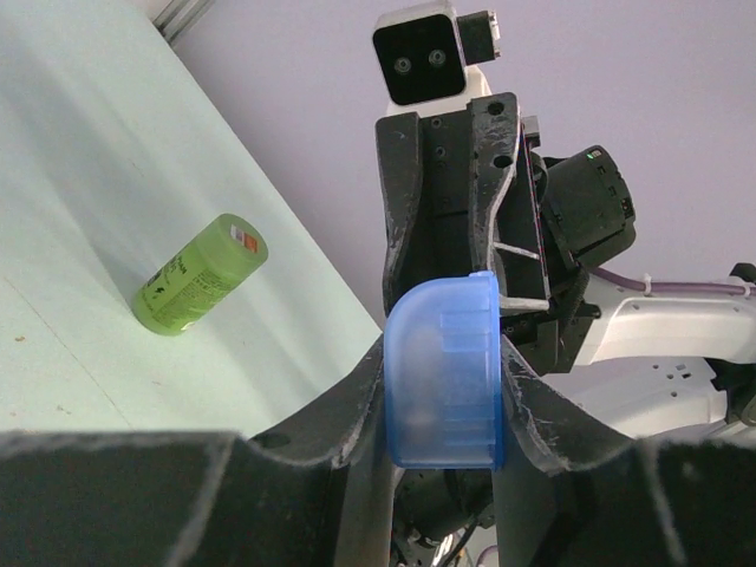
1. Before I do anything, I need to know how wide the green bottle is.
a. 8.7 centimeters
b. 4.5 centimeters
b
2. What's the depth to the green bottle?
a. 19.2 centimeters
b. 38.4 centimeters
b
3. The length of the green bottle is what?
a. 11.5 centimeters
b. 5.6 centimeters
a
